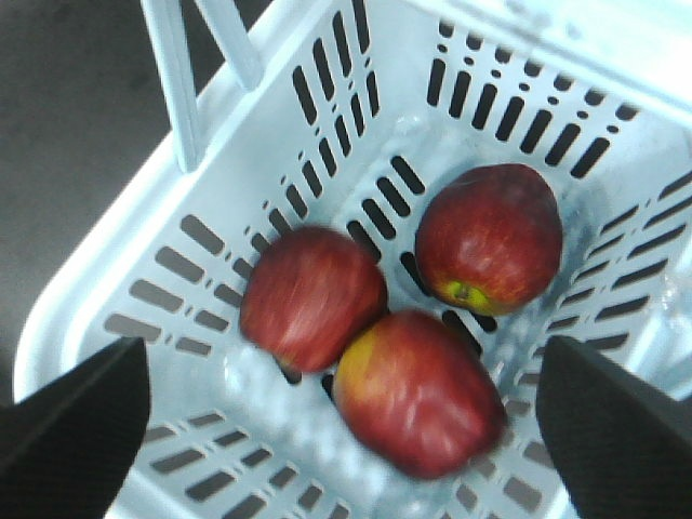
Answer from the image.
[request] if the gripper shifts left, is it moving away from the red apple?
[reply] No.
[request] Is the basket at pixel <381, 97> at a distance of at most 40 centimeters from the gripper's fingertips, in a straight line?
[reply] Yes.
[request] Quick one: in the image, is the red apple down or up from the basket at pixel <381, 97>?
[reply] down
